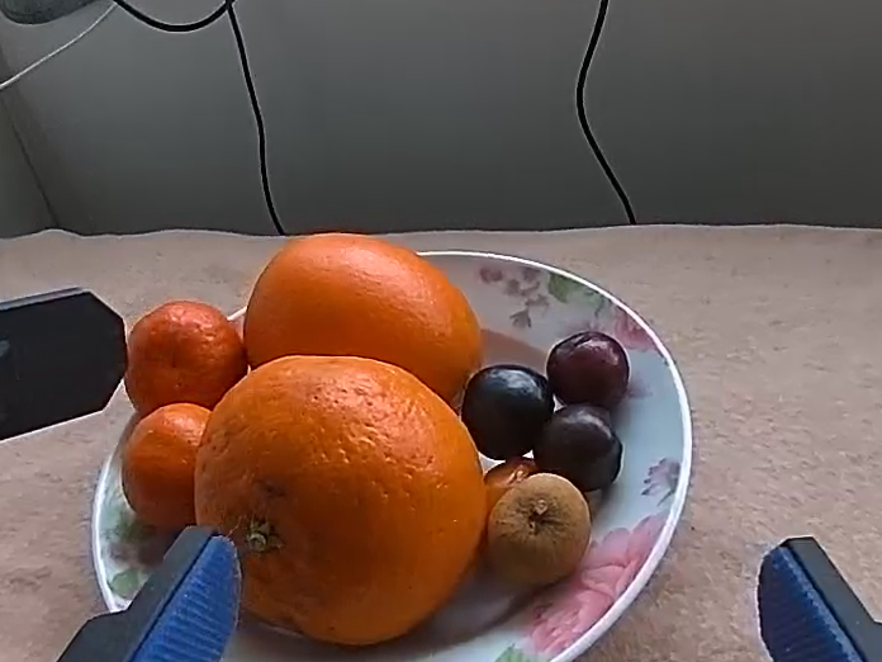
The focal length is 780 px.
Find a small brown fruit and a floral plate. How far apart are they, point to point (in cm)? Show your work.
Small brown fruit: at (540, 521), depth ≈ 18.1 cm
Floral plate: at (491, 642), depth ≈ 17.7 cm
Gap in the image plane ≈ 3.2 cm
Depth gap = 18.1 - 17.7 = 0.4 cm
Distance = √(gap in the image plane² + depth gap²) = √(3.2² + 0.4²) = 3.2 cm
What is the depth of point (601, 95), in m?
0.440
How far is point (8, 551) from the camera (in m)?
0.243
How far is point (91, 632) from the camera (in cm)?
8.2
